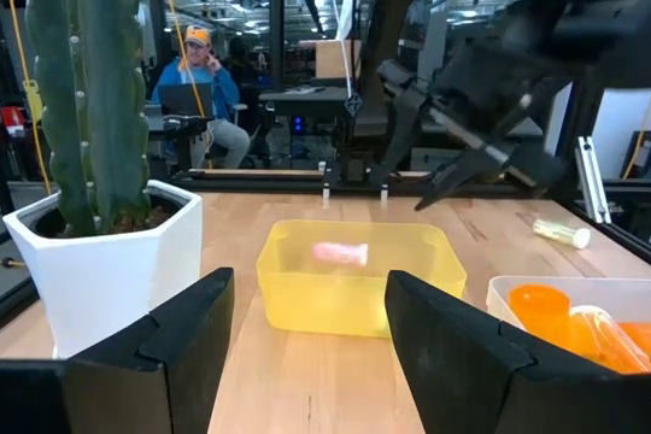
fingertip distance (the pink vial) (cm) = 36.7
